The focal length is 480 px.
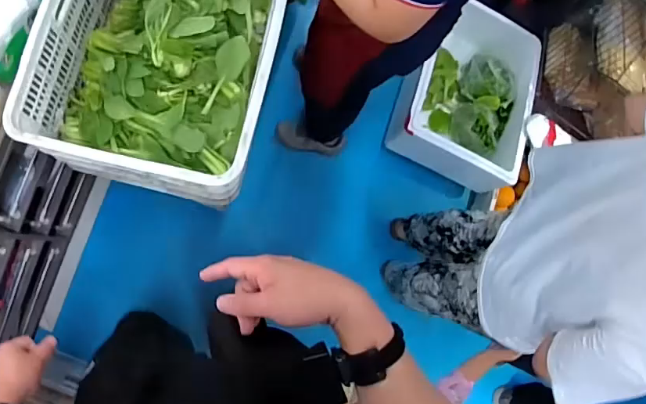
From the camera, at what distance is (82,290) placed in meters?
1.508

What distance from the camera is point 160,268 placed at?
63.42 inches

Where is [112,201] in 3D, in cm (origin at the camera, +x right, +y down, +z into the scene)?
(-71.0, -0.4, 151.9)

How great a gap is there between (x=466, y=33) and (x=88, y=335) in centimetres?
181.0

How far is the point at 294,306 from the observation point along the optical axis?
0.469m

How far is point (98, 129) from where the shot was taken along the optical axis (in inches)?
33.16

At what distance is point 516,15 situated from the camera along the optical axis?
5.644 ft

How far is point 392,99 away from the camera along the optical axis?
65.89 inches

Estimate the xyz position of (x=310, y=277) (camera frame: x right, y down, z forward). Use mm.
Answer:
(-12, 75, 481)

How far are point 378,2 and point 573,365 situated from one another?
0.589 m

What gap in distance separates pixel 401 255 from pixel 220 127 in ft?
3.320

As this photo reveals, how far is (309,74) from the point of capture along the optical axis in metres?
1.166

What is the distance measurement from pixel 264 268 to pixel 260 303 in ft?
0.122

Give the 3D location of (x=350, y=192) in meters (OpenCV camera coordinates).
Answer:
(0.100, -0.033, 1.733)

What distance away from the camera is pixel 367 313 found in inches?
18.65

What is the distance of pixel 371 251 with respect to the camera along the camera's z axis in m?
1.714
